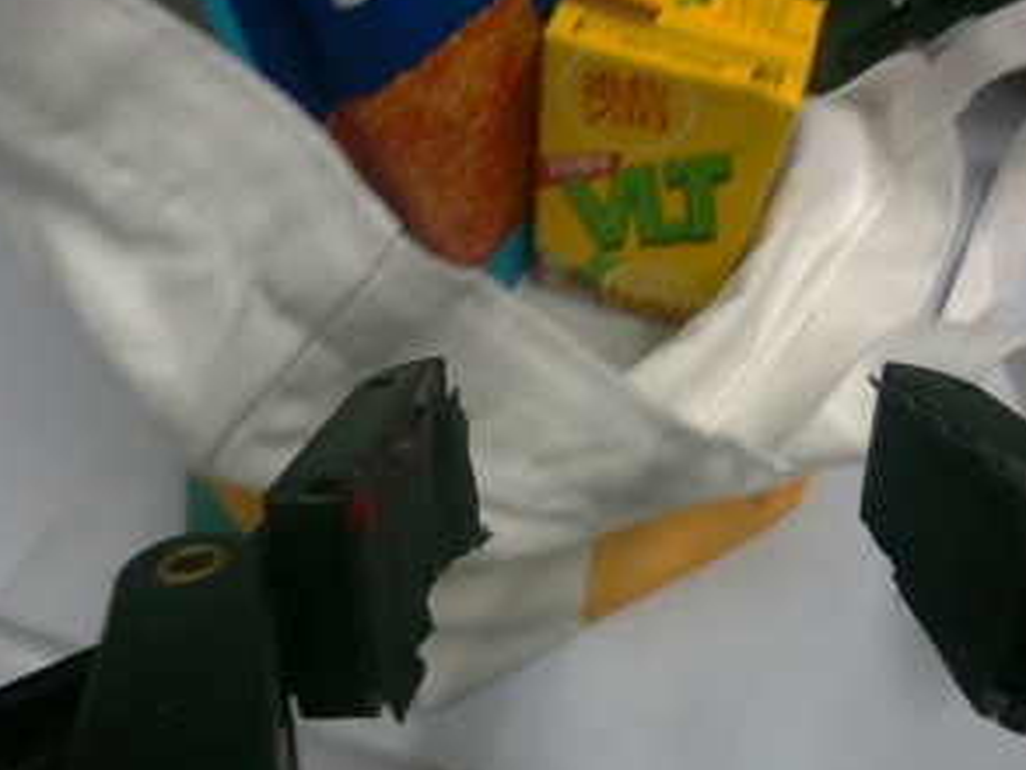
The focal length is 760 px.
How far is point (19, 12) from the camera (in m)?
0.105
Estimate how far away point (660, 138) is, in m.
0.197
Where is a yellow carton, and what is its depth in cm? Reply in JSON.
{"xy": [677, 61], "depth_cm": 17.8}
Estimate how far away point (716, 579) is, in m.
0.232
